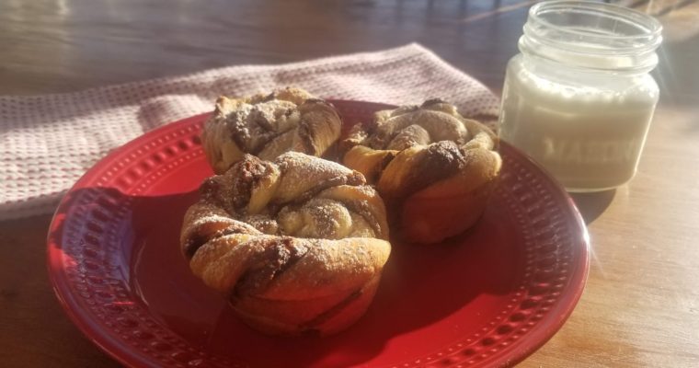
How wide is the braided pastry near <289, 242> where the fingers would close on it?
7.8 cm.
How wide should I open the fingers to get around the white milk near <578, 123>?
7.2 cm.
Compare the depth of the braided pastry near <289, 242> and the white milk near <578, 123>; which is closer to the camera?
The braided pastry.
